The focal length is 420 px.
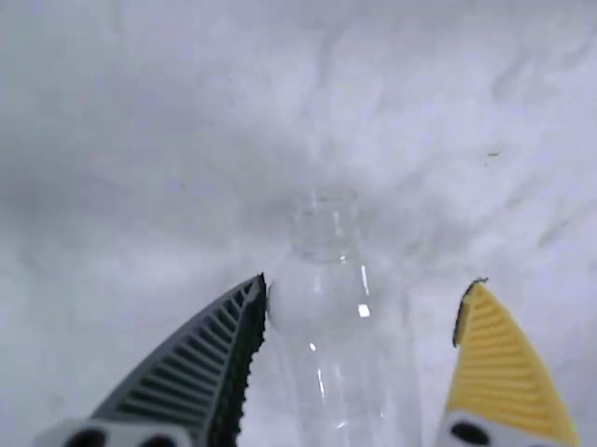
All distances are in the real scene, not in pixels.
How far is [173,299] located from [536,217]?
127 mm

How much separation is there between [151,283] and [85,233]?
0.089ft

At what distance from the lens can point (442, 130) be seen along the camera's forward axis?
5.03 inches

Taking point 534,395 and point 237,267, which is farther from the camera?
point 237,267

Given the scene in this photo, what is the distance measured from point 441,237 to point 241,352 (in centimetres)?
7.8

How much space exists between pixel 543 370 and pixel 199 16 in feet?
0.40

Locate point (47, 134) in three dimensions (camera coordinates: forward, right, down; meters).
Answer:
(0.127, -0.076, -0.027)

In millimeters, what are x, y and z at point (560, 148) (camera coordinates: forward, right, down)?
(130, 80, -24)

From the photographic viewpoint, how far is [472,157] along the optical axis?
0.430 ft

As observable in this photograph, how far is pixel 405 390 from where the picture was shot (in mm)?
168

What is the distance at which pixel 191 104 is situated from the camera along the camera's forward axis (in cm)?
12.4

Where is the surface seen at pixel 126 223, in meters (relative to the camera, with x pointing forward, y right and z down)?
(0.139, -0.057, 0.000)

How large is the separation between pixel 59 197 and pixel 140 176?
0.03 metres

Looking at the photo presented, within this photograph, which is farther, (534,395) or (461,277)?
(461,277)

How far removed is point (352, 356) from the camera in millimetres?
161

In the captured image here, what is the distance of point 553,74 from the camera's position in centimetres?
12.2

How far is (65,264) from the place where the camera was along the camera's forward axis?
144mm

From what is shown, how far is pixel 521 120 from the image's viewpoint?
12.7 cm

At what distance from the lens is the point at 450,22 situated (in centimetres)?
11.6

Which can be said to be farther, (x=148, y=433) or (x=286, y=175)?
(x=286, y=175)

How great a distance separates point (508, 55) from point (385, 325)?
0.10 m
